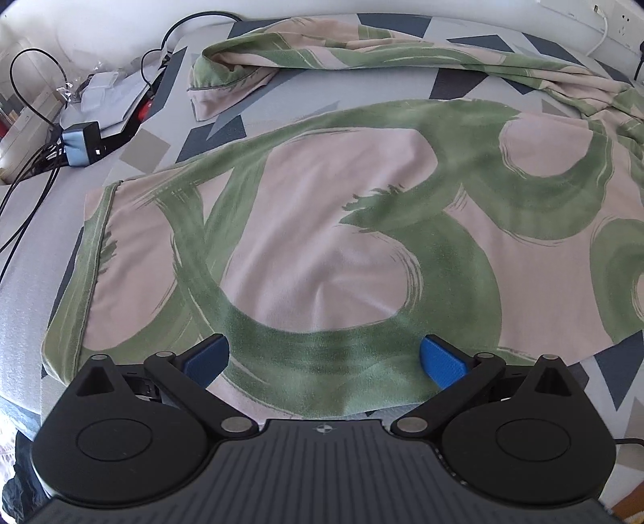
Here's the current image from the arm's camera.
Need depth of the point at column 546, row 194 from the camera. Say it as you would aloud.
nineteen centimetres
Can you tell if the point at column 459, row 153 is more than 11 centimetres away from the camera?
yes
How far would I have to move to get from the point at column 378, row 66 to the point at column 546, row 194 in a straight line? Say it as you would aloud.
twenty centimetres
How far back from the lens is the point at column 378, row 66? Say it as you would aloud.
twenty-five centimetres
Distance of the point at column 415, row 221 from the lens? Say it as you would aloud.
eighteen centimetres
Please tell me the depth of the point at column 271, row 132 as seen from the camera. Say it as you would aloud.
twenty-three centimetres
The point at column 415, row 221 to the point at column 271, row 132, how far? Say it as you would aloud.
fourteen centimetres
